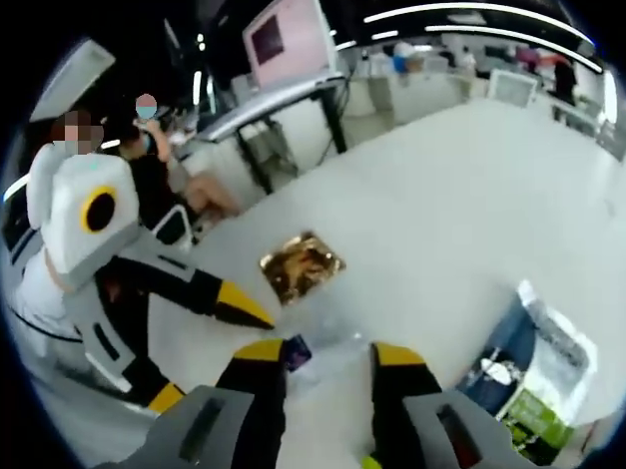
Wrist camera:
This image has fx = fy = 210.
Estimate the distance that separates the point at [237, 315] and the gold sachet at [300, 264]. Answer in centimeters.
~7.2 centimeters.
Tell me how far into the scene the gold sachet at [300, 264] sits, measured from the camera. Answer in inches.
~7.3 inches.
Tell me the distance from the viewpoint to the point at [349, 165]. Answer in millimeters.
~301 millimeters.
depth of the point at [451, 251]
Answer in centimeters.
~14.3 centimeters.
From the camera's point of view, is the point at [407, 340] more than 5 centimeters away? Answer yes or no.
Yes.
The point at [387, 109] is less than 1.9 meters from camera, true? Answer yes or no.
No.
